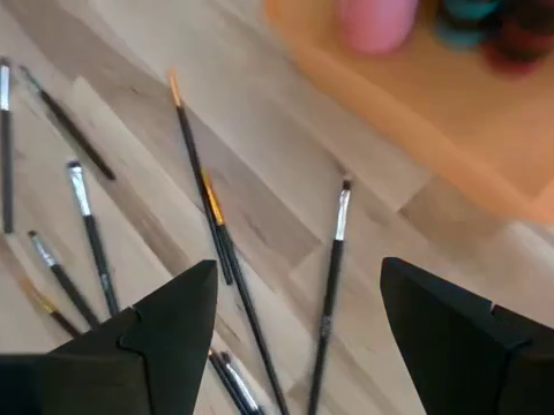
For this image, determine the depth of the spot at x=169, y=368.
approximately 6.8cm

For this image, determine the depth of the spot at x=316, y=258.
approximately 22.9cm

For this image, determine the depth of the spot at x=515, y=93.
approximately 21.8cm

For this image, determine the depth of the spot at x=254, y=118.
approximately 25.3cm

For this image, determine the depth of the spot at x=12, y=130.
approximately 30.1cm

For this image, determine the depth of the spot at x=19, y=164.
approximately 29.4cm

